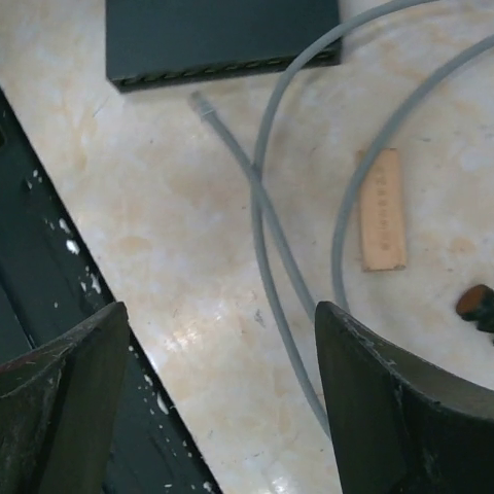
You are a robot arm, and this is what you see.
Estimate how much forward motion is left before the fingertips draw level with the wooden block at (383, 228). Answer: Still 10 cm.
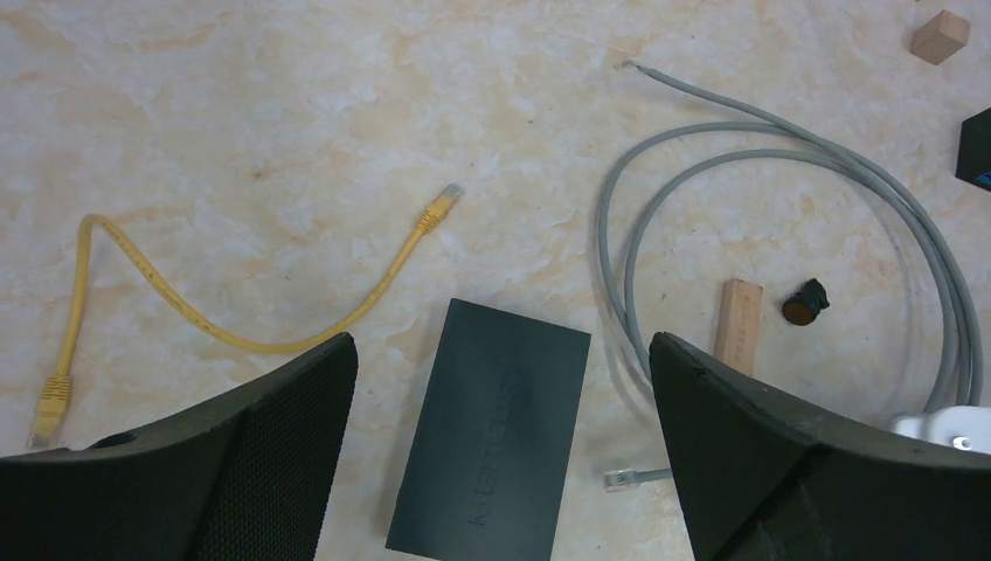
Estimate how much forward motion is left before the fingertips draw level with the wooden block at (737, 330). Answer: Still 13 cm.
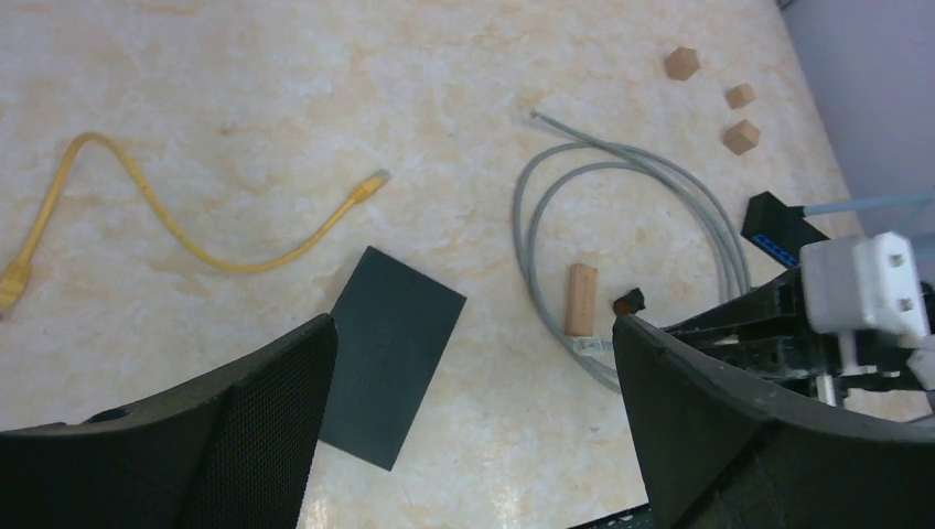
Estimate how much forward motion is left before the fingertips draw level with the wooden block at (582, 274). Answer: Still 23 cm.
